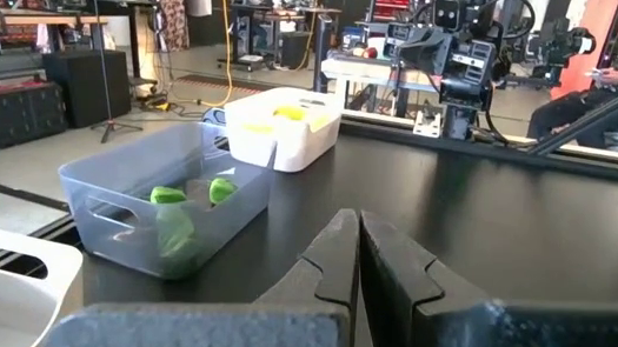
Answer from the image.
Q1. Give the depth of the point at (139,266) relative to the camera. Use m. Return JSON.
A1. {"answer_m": 0.341}

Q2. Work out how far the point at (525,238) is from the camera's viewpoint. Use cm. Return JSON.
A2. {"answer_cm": 42.9}

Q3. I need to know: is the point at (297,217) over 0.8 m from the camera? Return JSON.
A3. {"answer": false}

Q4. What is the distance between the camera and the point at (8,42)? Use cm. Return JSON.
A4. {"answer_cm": 325.2}

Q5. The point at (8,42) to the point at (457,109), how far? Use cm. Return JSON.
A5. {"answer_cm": 391.1}

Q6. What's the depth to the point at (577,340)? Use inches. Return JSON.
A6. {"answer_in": 1.3}

